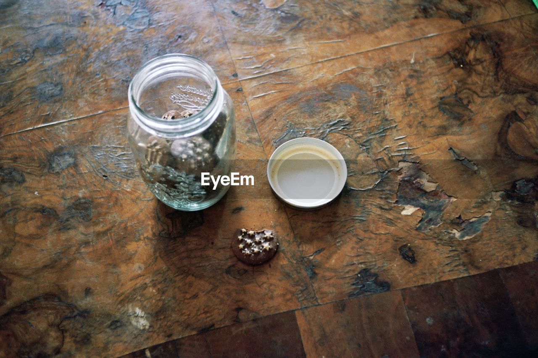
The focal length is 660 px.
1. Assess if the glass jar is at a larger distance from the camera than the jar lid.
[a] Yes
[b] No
b
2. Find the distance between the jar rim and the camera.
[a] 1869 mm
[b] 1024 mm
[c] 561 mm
c
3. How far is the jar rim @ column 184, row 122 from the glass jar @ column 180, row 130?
9 mm.
